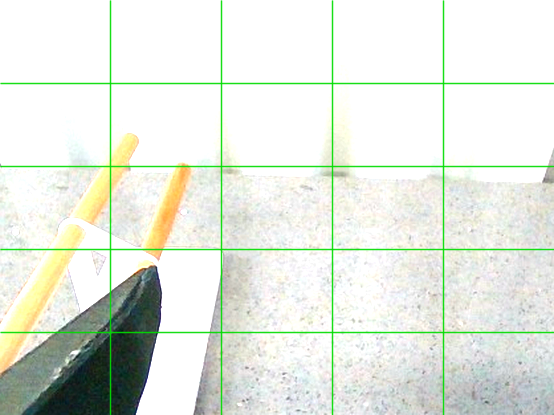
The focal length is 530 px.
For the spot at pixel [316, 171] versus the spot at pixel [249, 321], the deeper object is the spot at pixel [316, 171].
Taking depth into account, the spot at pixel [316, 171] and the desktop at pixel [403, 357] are 30.9 cm apart.
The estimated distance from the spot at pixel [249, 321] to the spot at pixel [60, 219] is 26.1 cm.
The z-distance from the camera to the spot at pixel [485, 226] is 57.2 cm.
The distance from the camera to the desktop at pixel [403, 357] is 42.7 cm.
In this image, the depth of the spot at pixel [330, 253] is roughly 53.5 cm.
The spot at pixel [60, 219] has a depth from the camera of 59.3 cm.
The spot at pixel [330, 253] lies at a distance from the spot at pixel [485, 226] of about 18.3 cm.
